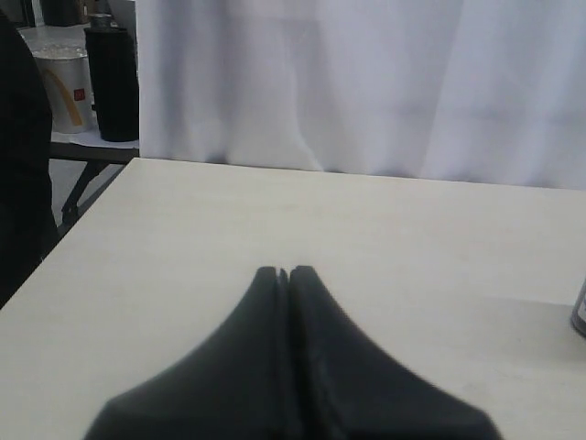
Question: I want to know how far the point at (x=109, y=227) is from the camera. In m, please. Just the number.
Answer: 0.520

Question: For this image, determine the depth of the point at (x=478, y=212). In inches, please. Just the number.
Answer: 24.0

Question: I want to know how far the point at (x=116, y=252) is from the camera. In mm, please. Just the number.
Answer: 478

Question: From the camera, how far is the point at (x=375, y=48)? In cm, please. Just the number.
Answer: 60.6

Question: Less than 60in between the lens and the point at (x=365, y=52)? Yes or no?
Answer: Yes.

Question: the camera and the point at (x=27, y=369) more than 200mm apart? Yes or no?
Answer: Yes.

